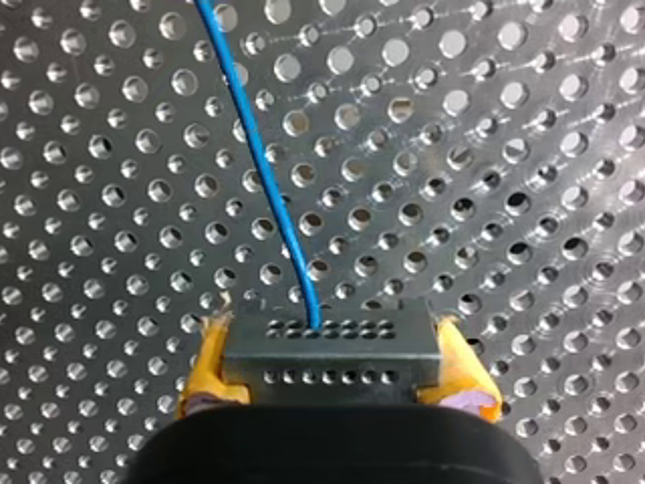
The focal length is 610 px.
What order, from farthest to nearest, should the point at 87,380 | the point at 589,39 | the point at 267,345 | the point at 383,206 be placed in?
the point at 87,380 → the point at 383,206 → the point at 589,39 → the point at 267,345

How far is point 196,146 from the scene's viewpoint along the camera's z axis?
240 mm

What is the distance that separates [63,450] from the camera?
30.1cm

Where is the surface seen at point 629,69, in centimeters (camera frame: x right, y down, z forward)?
(10.6, -5.9, 21.2)

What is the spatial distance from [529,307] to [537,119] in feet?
0.245

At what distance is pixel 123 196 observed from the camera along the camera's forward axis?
0.826 ft

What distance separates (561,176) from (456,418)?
6.63 inches

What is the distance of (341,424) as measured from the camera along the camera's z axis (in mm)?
81

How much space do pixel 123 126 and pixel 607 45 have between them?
0.590 ft

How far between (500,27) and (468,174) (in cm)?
5.2

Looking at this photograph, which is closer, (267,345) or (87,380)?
(267,345)

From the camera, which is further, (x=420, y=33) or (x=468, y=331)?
(x=468, y=331)

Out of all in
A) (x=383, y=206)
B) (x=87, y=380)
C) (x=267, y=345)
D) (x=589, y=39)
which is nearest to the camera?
(x=267, y=345)

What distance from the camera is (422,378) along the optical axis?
0.372 feet

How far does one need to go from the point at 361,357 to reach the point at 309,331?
13 mm

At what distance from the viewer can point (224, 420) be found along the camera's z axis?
0.081m

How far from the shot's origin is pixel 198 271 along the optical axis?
0.258 meters

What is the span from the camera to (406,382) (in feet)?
0.373

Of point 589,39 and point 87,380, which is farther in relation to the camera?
point 87,380

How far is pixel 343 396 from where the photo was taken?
0.115 m

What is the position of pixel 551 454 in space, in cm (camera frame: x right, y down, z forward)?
(10.0, 9.3, 26.5)

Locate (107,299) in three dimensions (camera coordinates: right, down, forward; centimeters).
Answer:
(-9.5, 2.5, 26.8)

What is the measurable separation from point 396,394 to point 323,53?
146 millimetres
